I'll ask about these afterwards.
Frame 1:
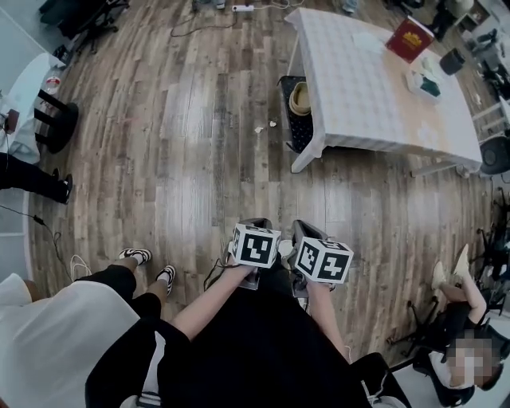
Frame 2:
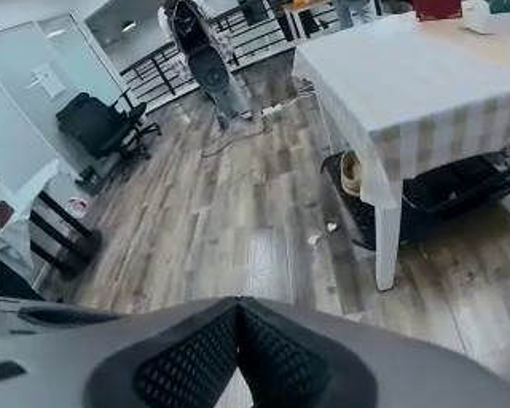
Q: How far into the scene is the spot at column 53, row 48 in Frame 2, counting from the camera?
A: Around 2.17m.
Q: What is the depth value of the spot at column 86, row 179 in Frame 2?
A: Around 2.37m.
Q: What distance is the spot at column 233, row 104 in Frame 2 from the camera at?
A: Around 2.16m.
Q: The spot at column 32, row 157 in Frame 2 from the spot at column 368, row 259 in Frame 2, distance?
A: Around 2.85m.
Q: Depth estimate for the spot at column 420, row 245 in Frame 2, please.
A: Around 0.82m.
